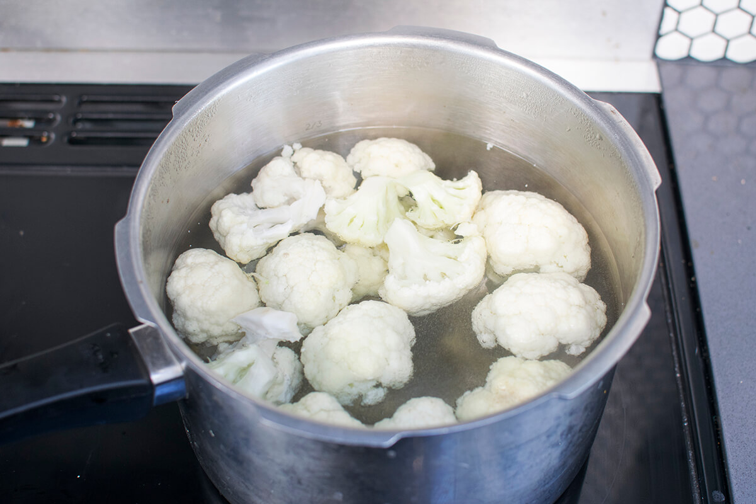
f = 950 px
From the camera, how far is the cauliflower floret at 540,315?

42.9 centimeters

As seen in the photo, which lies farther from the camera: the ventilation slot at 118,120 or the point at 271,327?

The ventilation slot at 118,120

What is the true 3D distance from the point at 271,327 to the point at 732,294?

25.6 centimeters

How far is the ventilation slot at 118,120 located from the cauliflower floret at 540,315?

27.6 centimeters

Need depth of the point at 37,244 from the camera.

51.2 centimeters

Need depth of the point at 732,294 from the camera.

51.6 centimeters

